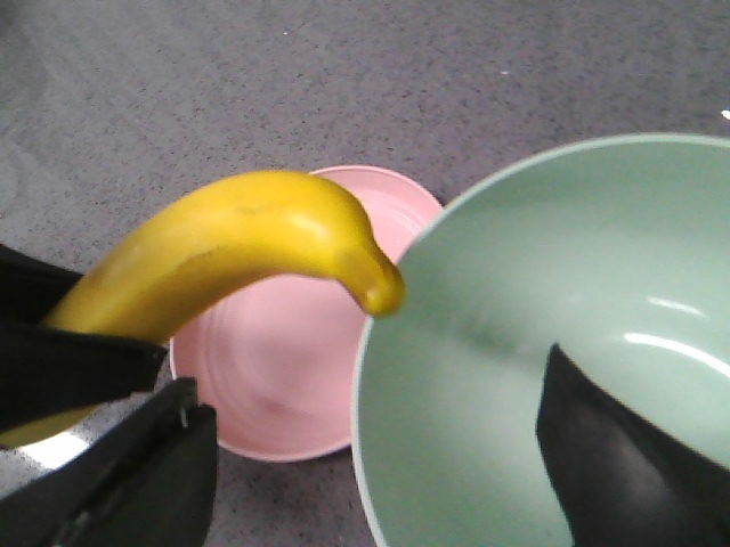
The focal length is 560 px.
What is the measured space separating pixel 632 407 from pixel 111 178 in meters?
0.500

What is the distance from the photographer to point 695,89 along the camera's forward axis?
1.169ft

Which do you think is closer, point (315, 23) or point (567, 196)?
point (567, 196)

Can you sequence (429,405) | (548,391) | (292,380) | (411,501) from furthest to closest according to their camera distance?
(292,380), (429,405), (411,501), (548,391)

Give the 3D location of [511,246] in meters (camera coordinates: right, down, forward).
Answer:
(0.073, -0.007, 0.272)

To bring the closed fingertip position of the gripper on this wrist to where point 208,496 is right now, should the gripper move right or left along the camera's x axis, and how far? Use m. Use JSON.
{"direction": "left", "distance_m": 0.033}

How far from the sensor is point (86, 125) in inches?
25.22

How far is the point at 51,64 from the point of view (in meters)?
0.776

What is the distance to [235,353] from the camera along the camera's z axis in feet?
1.219

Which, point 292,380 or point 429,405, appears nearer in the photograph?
point 429,405

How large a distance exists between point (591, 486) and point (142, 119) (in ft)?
1.991

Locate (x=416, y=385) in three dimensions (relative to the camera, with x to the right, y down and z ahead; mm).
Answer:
(25, 56, 253)

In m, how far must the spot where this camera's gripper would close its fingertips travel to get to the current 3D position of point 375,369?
0.118

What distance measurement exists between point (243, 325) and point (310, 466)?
4.39 inches

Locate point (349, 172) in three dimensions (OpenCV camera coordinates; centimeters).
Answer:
(-0.8, -6.2, 39.6)

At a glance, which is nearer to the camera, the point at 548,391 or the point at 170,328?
the point at 548,391

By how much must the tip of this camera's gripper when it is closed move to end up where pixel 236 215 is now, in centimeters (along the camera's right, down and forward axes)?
(-4.4, -4.6, 6.7)

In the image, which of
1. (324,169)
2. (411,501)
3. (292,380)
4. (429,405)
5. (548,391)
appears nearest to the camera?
(548,391)

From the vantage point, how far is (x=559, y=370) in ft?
0.361

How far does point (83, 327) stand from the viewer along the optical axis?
0.214 m

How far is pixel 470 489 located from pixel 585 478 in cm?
16.6

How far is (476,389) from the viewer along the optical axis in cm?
27.4

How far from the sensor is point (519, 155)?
380 mm

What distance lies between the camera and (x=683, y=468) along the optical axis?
0.248 feet

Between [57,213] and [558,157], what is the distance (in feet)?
1.639

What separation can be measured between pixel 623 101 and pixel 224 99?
0.366 m

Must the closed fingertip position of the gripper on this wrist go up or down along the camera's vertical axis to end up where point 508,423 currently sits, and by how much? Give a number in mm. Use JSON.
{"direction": "down", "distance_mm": 47}
